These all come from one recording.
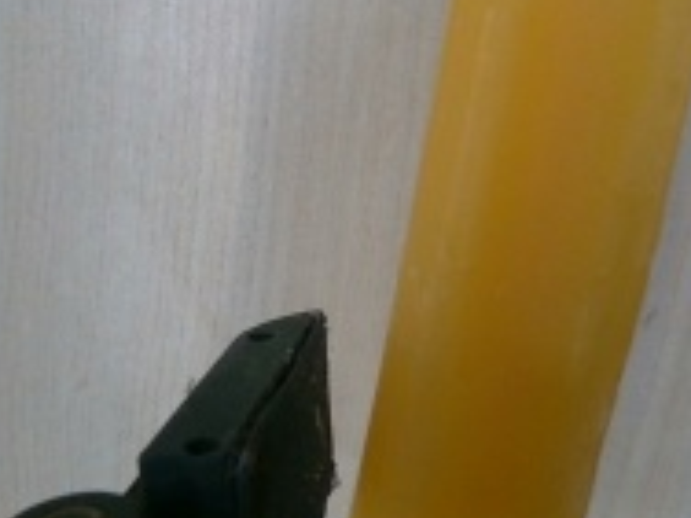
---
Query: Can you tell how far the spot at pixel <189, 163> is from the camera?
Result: 16.8 centimeters, roughly.
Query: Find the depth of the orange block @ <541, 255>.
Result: Roughly 11.5 centimeters from the viewpoint.
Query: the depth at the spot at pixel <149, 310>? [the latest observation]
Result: About 17.3 centimeters.
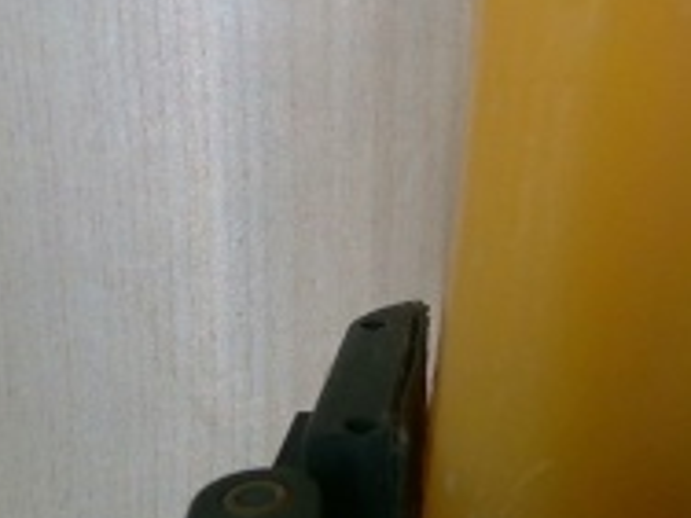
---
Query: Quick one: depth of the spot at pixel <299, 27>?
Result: 12.5 centimeters.
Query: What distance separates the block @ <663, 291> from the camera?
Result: 5.8 centimeters from the camera.
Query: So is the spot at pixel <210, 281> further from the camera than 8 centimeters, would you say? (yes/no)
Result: yes
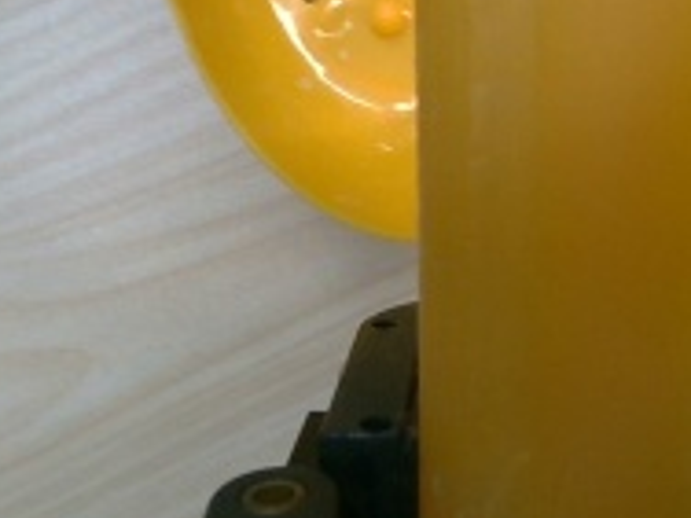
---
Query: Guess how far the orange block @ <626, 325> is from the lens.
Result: Maybe 5.9 centimeters.
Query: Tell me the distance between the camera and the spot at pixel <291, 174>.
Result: The camera is 15.6 centimeters from the spot at pixel <291, 174>.
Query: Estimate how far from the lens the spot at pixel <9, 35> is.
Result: The spot at pixel <9, 35> sits about 21.2 centimeters away.
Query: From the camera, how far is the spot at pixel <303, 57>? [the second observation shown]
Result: It's roughly 12.6 centimeters from the lens.
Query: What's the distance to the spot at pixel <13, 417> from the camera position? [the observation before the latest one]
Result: Around 14.5 centimeters.
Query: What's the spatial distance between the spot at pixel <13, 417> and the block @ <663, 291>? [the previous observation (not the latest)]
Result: ~12.0 centimeters
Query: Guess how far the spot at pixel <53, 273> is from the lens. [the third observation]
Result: 21.9 centimeters.
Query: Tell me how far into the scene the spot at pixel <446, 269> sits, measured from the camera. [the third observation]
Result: Its depth is about 6.5 centimeters.
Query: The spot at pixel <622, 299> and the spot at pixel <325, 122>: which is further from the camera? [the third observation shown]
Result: I think the spot at pixel <325, 122>.
